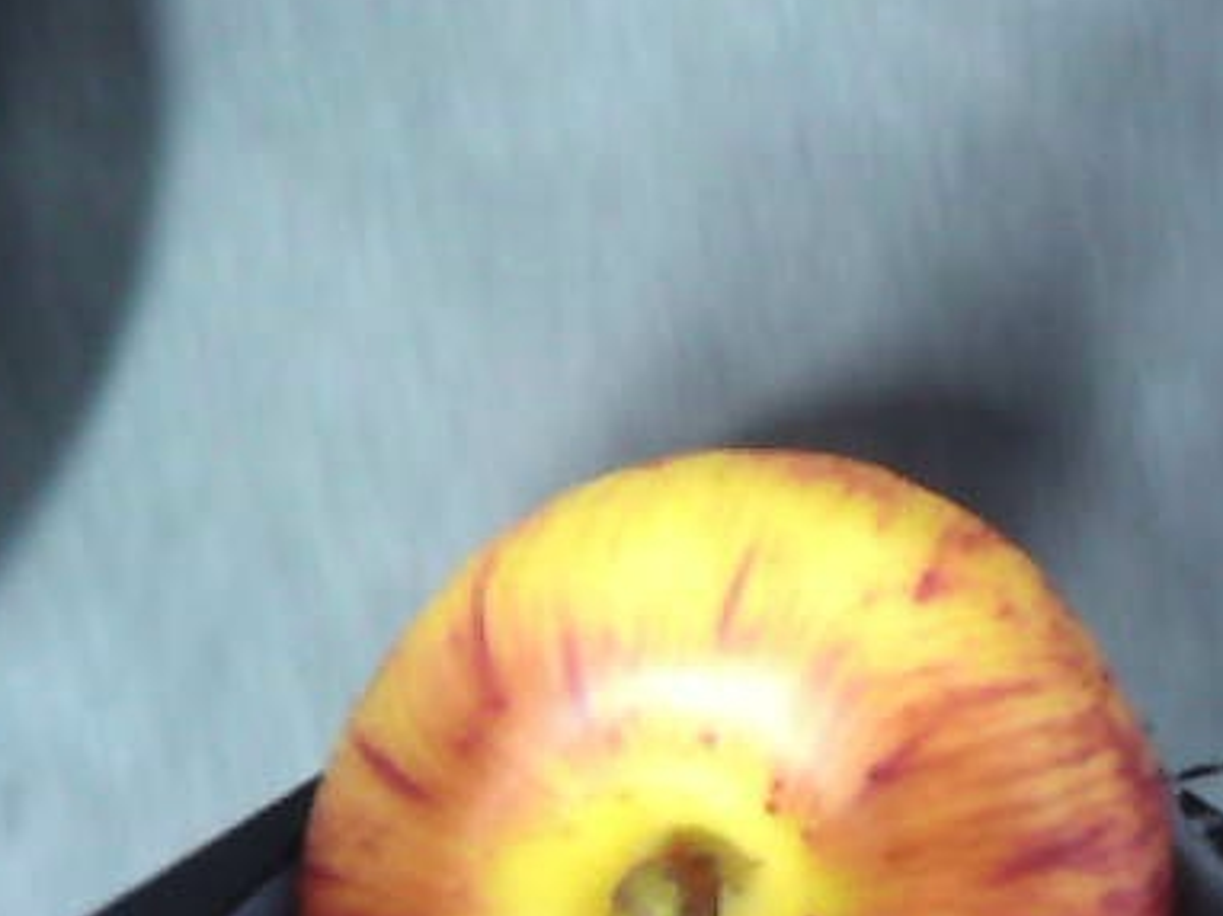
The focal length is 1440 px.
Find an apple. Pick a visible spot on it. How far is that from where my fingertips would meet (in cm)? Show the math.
Where the fingertips would meet: pixel (747, 812), depth ≈ 13.4 cm
Apple: pixel (741, 834), depth ≈ 9.5 cm
Forward = object depth - fingertip depth = 9.5 - 13.4 = -3.9 cm
Right of the fingertips ≈ 0.0 cm
Down from the fingertips ≈ -0.6 cm
Straight-line distance = sqrt(forward^2 + right^2 + down^2) = sqrt((-3.9)^2 + 0.0^2 + (-0.6)^2) = 3.9 cm
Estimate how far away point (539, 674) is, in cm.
9.8
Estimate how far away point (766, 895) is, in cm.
9.5
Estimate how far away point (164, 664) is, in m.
0.16
